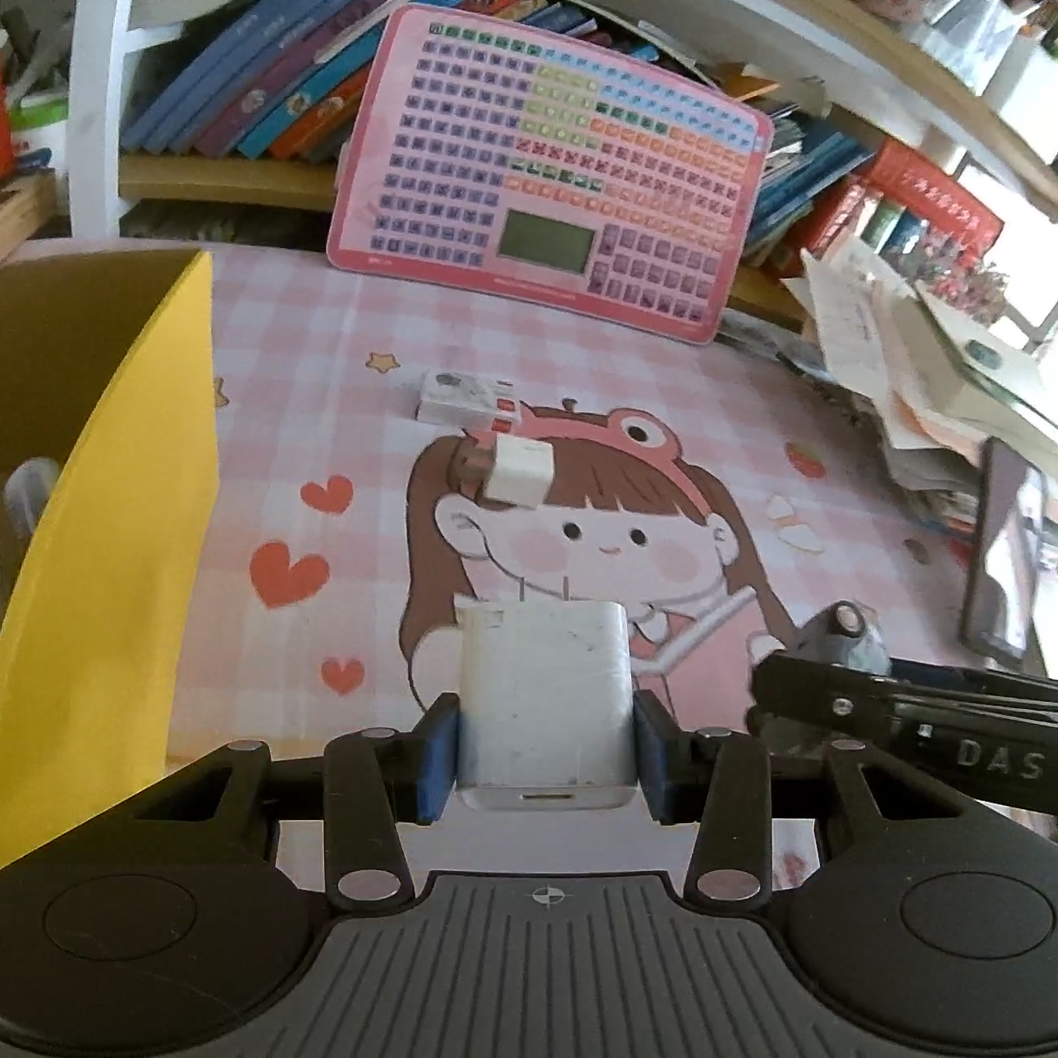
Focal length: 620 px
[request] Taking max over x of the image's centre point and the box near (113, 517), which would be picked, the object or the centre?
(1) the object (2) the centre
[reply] 2
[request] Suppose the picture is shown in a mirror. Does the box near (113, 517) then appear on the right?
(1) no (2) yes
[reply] 2
